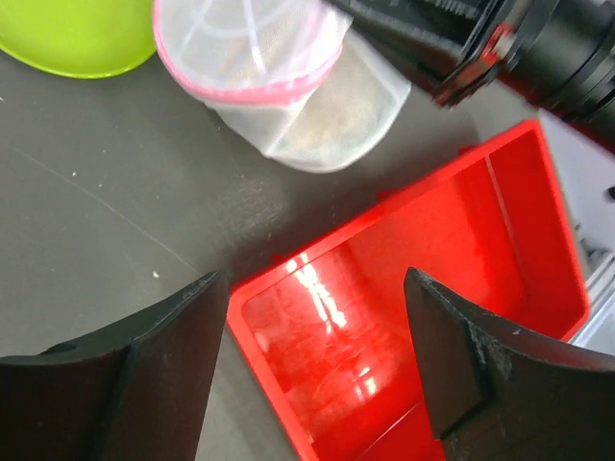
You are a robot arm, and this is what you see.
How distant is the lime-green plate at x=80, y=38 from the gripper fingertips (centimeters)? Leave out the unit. 29.9
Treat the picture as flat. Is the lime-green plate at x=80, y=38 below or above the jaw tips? above
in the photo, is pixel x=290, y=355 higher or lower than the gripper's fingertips lower
